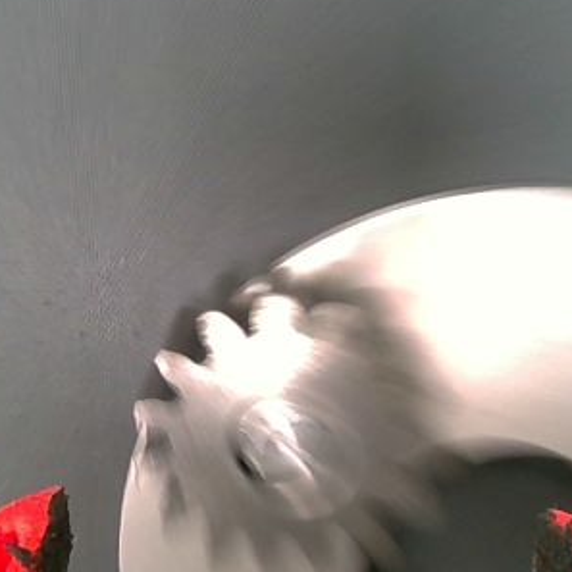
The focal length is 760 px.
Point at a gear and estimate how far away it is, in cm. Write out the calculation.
Pixel: (291, 436)
Edges: (280, 539), (295, 301)
Size in the image = √((295 - 280)² + (539 - 301)²) = 238 px
True size ≈ 4.7 cm
Distance from the camera = focal length × true size / size in the image = 760 × 4.7 / 238 = 15.0 cm
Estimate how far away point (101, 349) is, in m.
0.145
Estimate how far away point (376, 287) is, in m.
0.134
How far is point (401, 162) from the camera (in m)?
0.133
